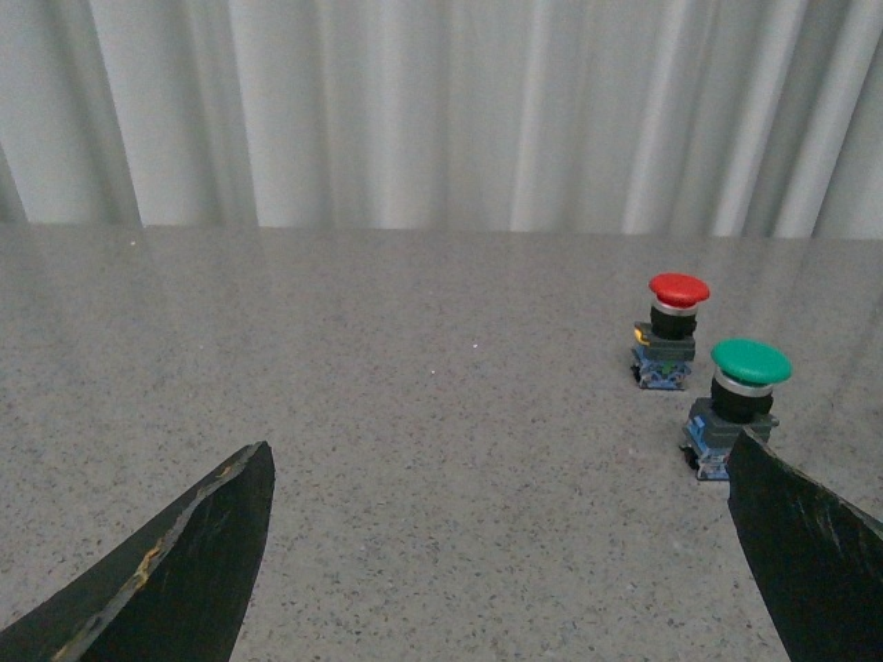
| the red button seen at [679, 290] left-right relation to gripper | right |
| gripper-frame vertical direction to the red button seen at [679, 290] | down |
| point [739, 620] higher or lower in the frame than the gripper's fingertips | lower |
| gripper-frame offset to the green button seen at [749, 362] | right: 149 mm / down: 80 mm / forward: 158 mm |
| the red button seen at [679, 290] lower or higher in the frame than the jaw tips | higher |
